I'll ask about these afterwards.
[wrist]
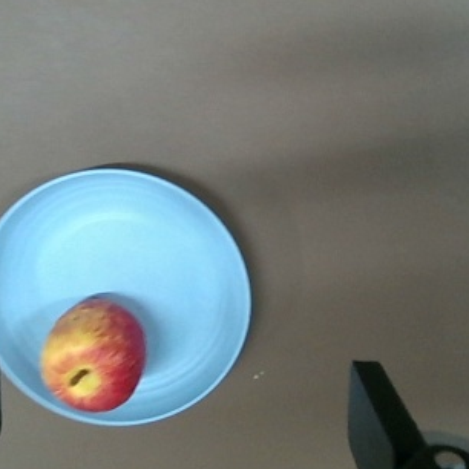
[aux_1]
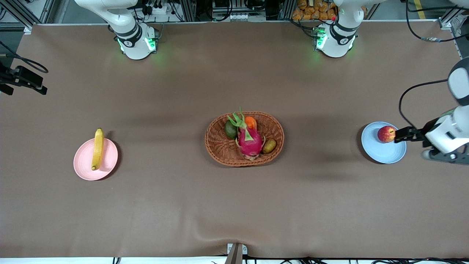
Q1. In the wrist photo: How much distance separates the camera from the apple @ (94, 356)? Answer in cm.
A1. 39.7

